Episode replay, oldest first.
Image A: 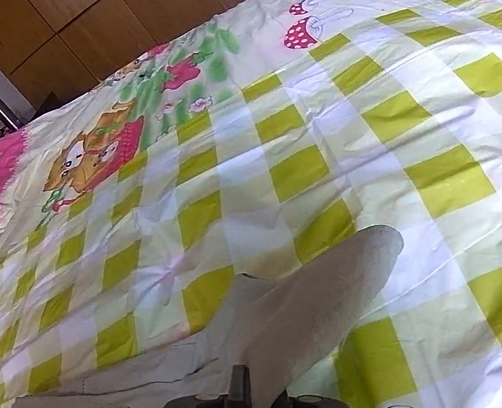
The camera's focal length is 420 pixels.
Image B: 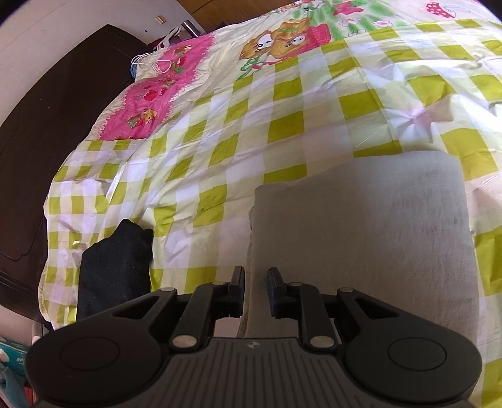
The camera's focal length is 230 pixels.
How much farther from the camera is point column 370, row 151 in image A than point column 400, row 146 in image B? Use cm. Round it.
18
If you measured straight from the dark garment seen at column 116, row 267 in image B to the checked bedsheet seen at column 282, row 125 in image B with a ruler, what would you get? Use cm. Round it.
36
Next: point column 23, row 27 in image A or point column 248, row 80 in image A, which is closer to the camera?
point column 248, row 80 in image A
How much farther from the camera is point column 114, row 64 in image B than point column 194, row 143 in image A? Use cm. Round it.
34
